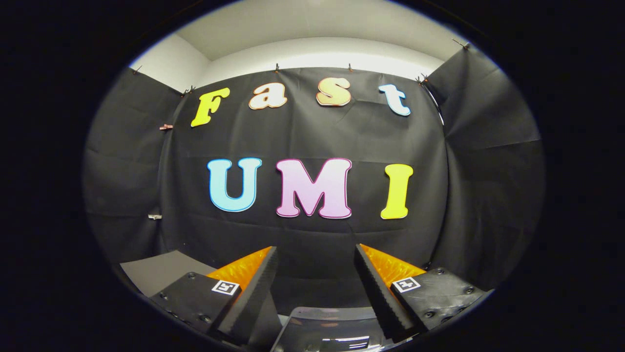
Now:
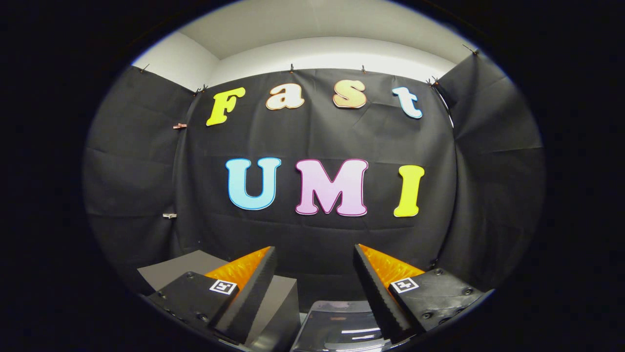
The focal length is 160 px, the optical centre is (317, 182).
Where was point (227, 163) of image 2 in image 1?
[209, 164]
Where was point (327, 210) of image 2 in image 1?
[309, 212]
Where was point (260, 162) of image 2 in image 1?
[240, 163]
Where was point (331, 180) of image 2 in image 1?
[312, 180]
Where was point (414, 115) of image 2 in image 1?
[402, 112]
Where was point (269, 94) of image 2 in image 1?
[252, 93]
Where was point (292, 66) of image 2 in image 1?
[277, 66]
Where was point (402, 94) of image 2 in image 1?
[388, 91]
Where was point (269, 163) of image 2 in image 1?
[249, 163]
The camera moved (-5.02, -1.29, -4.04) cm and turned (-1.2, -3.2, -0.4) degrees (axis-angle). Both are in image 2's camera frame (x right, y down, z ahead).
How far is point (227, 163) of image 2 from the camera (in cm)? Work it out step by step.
Match in image 1: (209, 164)
Lens distortion: too large to triangulate
Estimated depth ≈ 92.8 cm
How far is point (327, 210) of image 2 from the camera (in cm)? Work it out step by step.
Match in image 1: (309, 212)
Lens distortion: small
Corrected for the turn = (309, 212) rotated by (1.2, 3.2, 0.4) degrees = (318, 208)
Parallax in x = 318 - 327 = -9 px, too small to triangulate
Estimated depth ≈ 82.3 cm
